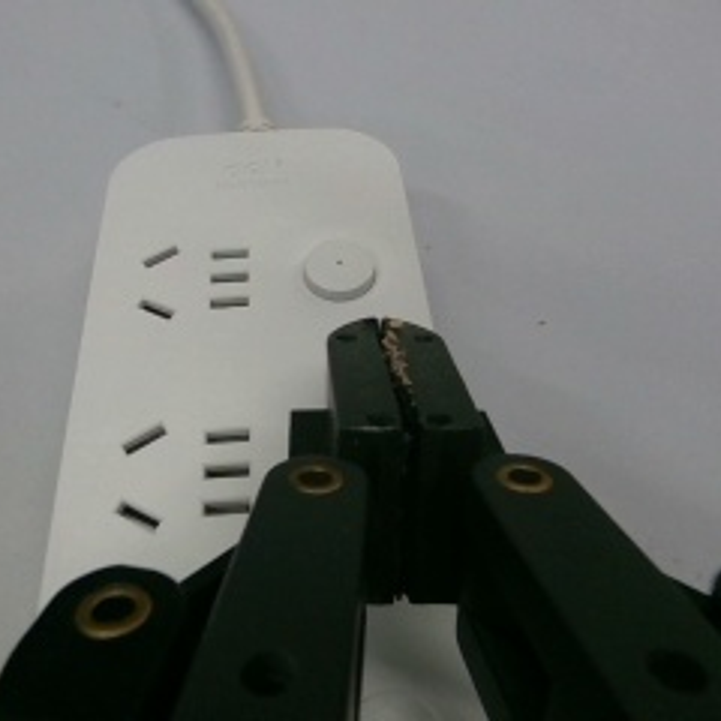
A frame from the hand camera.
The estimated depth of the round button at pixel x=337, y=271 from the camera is 0.13 meters.
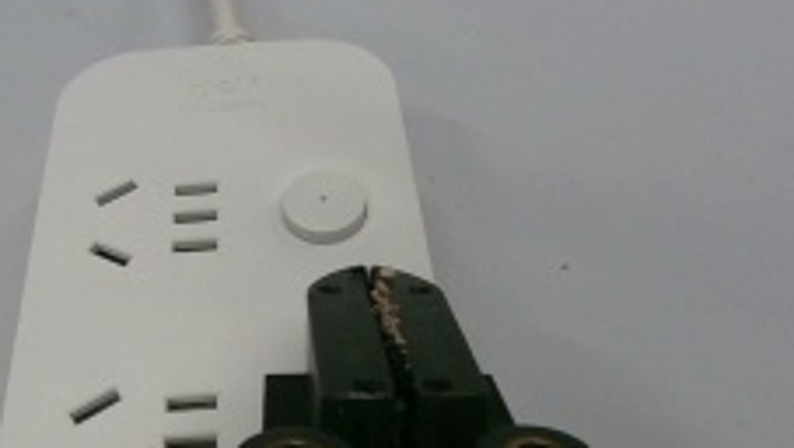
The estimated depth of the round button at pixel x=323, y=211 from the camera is 0.13 meters.
